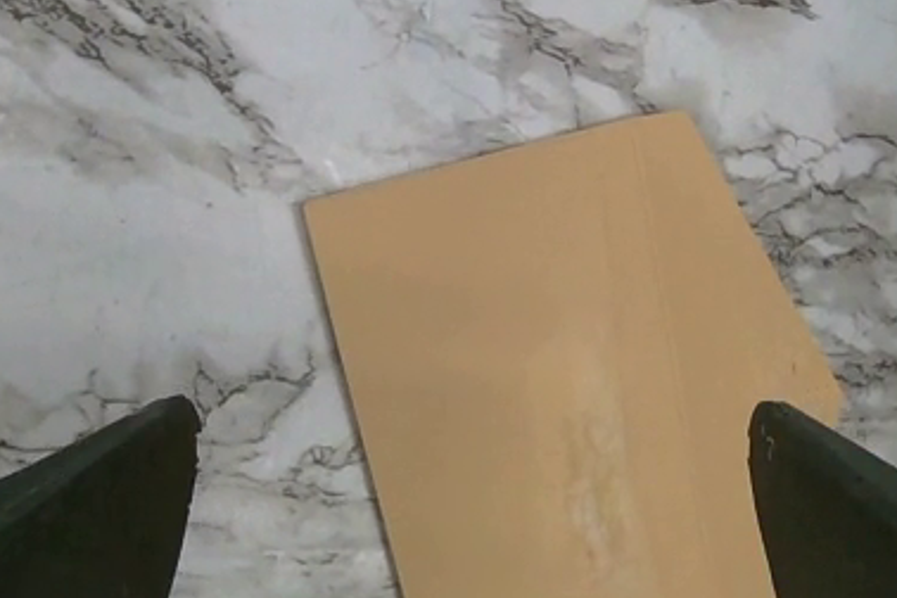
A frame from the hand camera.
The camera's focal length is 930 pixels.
Prompt: How much further along its pointing direction must the tool tip go to reach the level of the envelope at pixel (565, 319)?
A. 0.165 m B. 0.099 m
Response: B. 0.099 m

Prompt: Looking at the image, is the envelope at pixel (565, 319) situated on the gripper's left or right?
A. right B. left
Response: A. right

